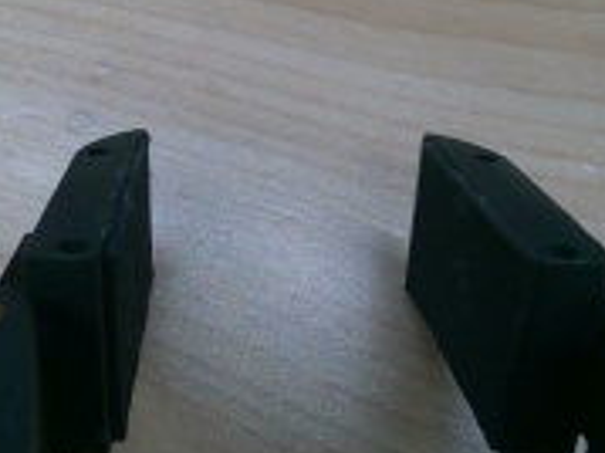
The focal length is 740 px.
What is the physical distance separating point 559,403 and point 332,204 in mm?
54

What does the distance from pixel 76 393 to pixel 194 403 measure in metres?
0.04

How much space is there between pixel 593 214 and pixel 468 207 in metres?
0.05

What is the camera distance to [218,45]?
0.14 m

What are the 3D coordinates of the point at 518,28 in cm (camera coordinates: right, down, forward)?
(4.1, -3.8, 14.4)

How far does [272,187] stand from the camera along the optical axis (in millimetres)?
124

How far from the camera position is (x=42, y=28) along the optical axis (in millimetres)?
132

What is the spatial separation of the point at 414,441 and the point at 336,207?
0.124 feet

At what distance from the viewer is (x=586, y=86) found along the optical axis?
0.14 metres

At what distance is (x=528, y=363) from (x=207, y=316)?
52 millimetres

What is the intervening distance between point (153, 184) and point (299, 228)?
0.083 feet

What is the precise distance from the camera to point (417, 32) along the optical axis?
5.56 inches

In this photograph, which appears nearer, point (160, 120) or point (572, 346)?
point (572, 346)

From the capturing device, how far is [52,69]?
0.13 m

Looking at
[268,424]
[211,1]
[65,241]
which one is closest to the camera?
[65,241]

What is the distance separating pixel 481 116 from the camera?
0.442 ft

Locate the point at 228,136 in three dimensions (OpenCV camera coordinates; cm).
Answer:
(-1.3, -1.6, 12.7)

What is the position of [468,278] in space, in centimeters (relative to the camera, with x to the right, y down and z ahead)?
(1.8, 0.6, 8.6)

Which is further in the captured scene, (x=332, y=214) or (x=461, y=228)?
(x=332, y=214)

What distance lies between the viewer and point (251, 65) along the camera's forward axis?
0.438ft

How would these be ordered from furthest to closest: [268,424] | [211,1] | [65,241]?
[211,1] → [268,424] → [65,241]

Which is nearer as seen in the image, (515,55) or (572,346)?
(572,346)

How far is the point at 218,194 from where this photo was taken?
122 millimetres
